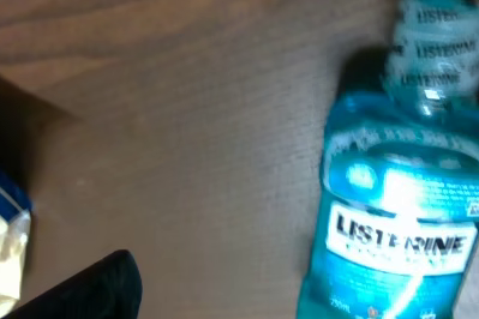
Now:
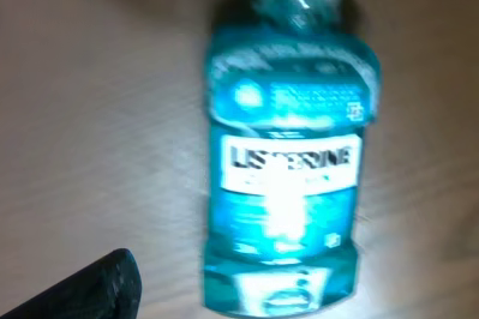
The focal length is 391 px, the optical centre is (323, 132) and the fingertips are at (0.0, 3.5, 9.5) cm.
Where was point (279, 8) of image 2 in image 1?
[406, 92]
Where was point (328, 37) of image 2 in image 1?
[456, 127]
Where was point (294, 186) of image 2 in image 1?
[395, 263]
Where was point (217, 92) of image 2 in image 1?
[331, 166]
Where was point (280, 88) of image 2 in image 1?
[395, 175]
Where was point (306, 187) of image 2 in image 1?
[407, 266]
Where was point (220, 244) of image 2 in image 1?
[316, 286]
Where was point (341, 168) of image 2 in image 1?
[449, 255]
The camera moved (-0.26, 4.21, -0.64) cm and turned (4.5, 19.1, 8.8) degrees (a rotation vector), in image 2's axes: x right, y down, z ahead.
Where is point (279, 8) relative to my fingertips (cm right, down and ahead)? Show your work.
In image 1: (406, 92)
Lens distortion: small
Without the rotation = (406, 92) rotated by (-4.5, -19.1, -8.8) degrees = (270, 121)
Parallax in y = 121 - 8 = 113 px
Pixels from centre = 121 - 132 = -11 px
Depth = (focal length × move down - pixels from centre × move ahead) / parallax = (391 × 4.21 - (-11) × (-0.64)) / 113 = (1646.11 - 7.04) / 113 = 1639.07 / 113 = 14.5 cm
Right of the camera = (x - centre x) × depth / focal length = (279 - 323) × 14.5 / 391 = -1.6 cm
Down from the camera = (y - centre y) × depth / focal length = (8 - 132) × 14.5 / 391 = -4.6 cm
From the fingertips = (right, down, depth) - fingertips = (-1.6, -4.6, 14.5) - (0.0, 3.5, 9.5) = (-1.6, -8.1, 5.0) cm
Between the fingers? no
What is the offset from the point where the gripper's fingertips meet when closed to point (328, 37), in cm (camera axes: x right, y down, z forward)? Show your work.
In image 1: (456, 127)
Lens distortion: small
Without the rotation = (456, 127) rotated by (-4.5, -19.1, -8.8) degrees = (321, 148)
Parallax in y = 148 - 37 = 111 px
Pixels from centre = 148 - 132 = 16 px
Depth = (focal length × move down - pixels from centre × move ahead) / parallax = (391 × 4.21 - 16 × (-0.64)) / 111 = (1646.11 - (-10.24)) / 111 = 1656.35 / 111 = 14.9 cm
Right of the camera = (x - centre x) × depth / focal length = (328 - 323) × 14.9 / 391 = 0.2 cm
Down from the camera = (y - centre y) × depth / focal length = (37 - 132) × 14.9 / 391 = -3.6 cm
From the fingertips = (right, down, depth) - fingertips = (0.2, -3.6, 14.9) - (0.0, 3.5, 9.5) = (0.2, -7.1, 5.4) cm
Between the fingers? no
